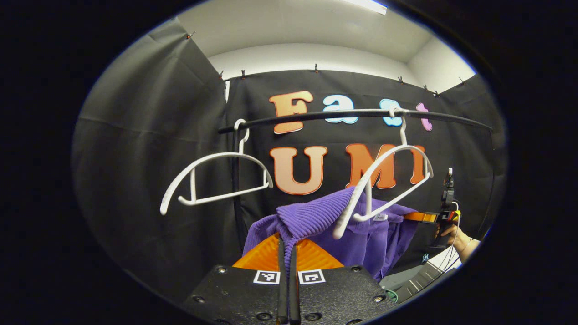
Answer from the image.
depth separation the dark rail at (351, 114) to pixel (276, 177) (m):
0.546
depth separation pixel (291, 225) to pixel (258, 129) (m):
0.693
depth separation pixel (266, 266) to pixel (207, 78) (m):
0.531
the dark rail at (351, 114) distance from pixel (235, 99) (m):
0.896
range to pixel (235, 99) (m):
0.876
